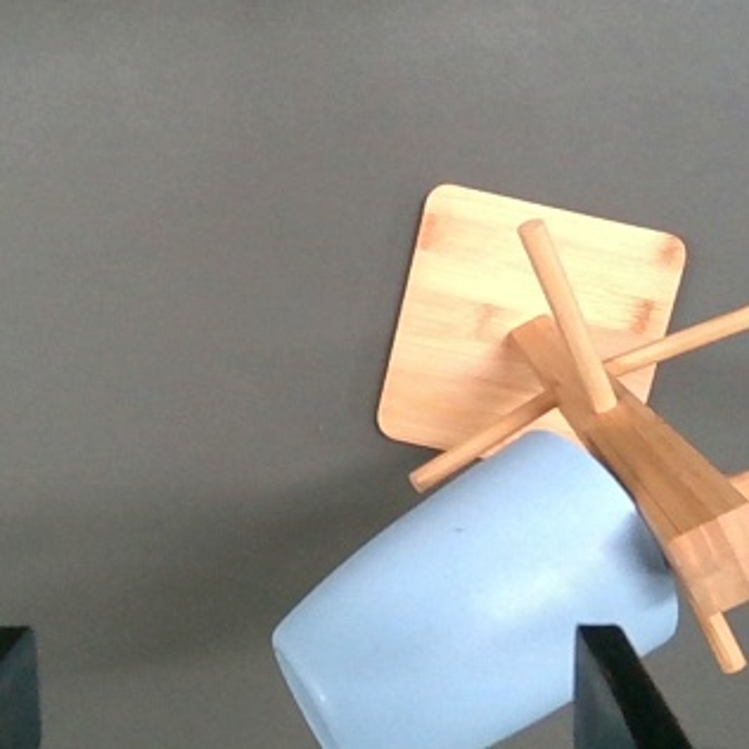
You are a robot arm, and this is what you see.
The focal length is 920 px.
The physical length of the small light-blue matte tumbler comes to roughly 11 centimeters.
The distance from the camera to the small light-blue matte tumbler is 25 centimeters.
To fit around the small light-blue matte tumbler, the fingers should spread 7 centimeters.
